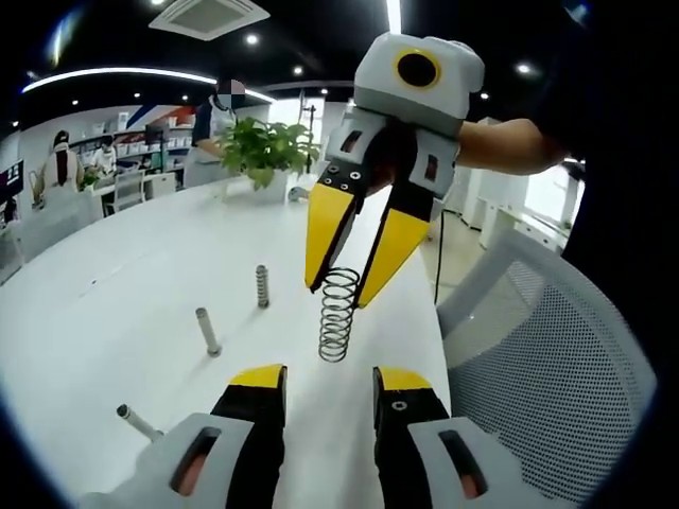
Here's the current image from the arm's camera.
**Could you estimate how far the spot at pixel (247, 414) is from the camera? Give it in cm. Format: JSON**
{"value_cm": 6.3}

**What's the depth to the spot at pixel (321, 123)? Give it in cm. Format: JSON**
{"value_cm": 445.6}

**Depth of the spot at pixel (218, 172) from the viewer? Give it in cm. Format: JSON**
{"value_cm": 125.3}

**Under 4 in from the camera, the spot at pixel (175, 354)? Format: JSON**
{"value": false}

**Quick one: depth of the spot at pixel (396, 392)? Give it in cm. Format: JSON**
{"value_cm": 8.0}

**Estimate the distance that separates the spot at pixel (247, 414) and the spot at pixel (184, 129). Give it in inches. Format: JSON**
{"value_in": 221.7}

